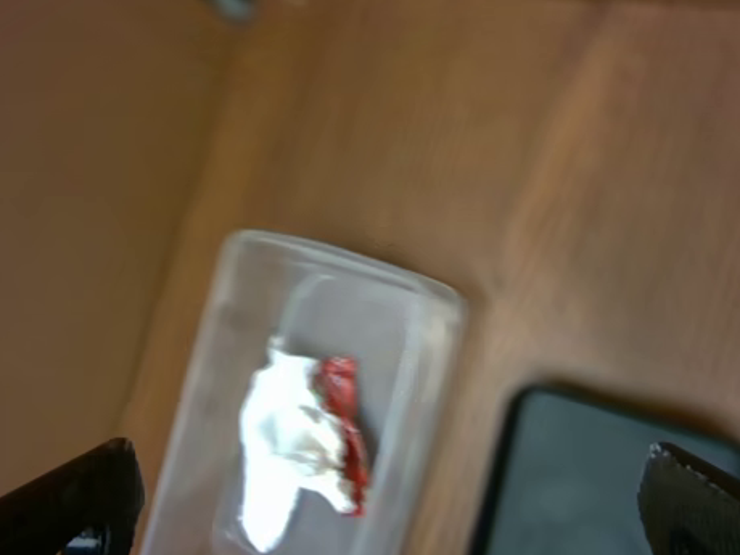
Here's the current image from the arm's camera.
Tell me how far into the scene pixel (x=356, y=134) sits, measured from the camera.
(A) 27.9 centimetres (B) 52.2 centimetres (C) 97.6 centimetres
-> B
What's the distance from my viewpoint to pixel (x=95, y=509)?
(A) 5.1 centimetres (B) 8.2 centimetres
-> B
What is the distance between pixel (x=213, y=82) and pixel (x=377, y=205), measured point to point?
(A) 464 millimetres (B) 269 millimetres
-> B
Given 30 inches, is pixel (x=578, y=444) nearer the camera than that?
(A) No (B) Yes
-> B
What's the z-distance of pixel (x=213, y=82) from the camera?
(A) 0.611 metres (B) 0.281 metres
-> A
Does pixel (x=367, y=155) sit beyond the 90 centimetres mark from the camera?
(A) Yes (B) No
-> B
